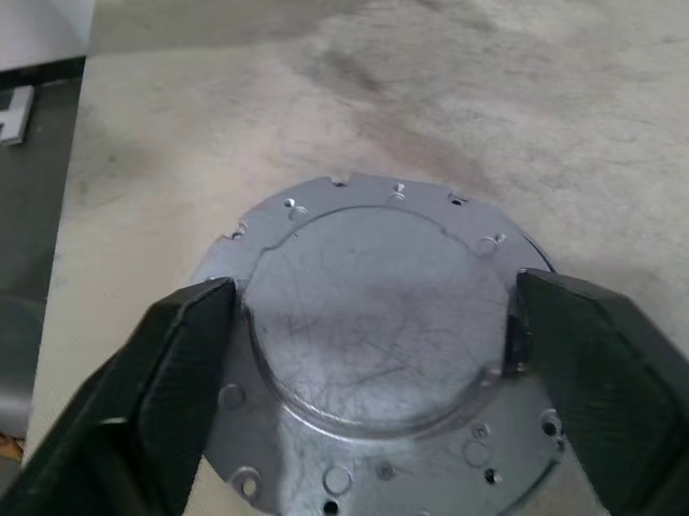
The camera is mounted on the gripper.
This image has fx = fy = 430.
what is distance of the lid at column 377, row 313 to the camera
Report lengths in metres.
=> 0.094
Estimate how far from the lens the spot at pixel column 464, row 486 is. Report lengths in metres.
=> 0.079
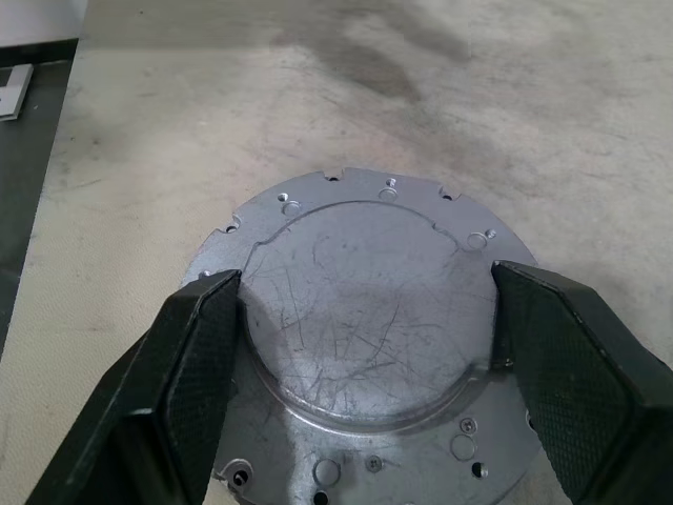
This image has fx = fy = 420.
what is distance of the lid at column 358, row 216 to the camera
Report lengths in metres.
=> 0.111
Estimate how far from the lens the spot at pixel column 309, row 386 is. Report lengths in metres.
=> 0.087
